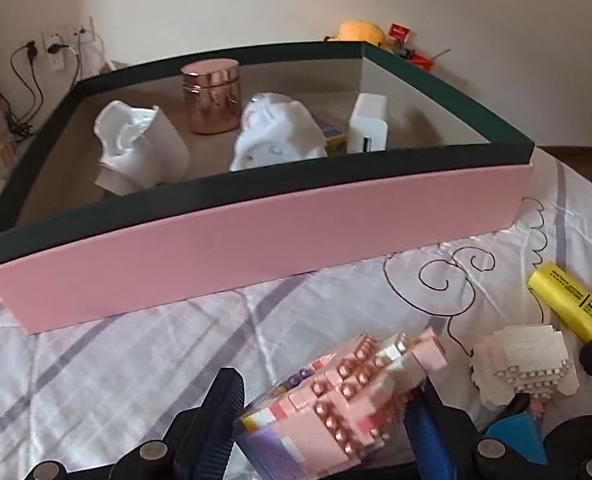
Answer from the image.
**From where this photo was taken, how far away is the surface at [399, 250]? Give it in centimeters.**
Approx. 18.9 cm.

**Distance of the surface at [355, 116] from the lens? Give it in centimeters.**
Approx. 22.1 cm.

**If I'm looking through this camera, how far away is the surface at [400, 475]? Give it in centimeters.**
Approx. 9.5 cm.

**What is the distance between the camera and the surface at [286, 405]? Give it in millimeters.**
Approx. 85 mm.

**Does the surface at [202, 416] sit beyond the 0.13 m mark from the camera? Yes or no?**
No.

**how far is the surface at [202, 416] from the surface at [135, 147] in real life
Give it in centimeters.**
Approx. 16.2 cm.

